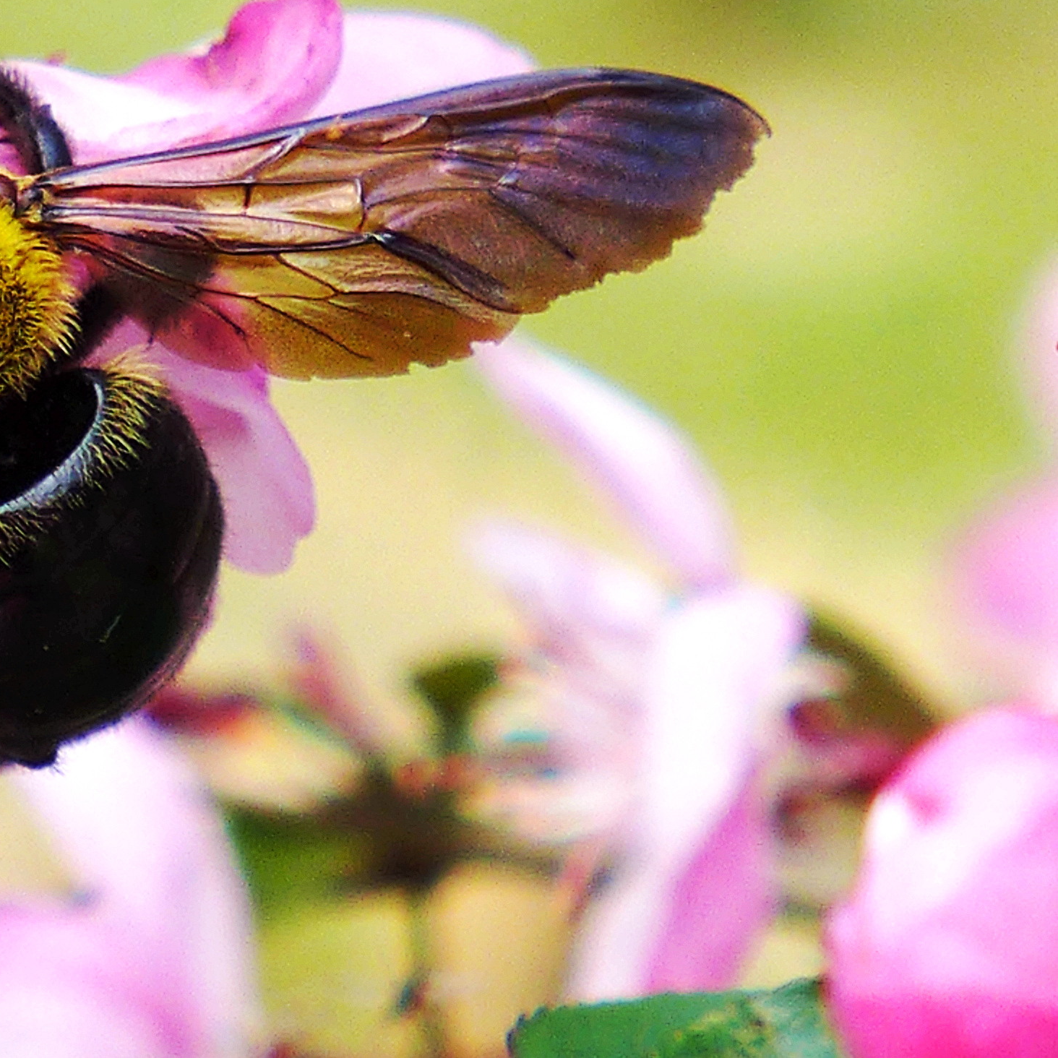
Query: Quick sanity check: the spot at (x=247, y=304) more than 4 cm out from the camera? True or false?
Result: true
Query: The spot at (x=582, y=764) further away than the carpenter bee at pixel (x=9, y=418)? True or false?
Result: true
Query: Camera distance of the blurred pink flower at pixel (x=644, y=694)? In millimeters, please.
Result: Somewhere near 125 mm.
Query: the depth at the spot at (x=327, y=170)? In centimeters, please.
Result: It's 8.4 cm away.
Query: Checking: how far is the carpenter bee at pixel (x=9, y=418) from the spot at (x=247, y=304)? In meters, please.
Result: The distance is about 0.008 m.
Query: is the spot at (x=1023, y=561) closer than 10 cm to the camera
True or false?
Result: false
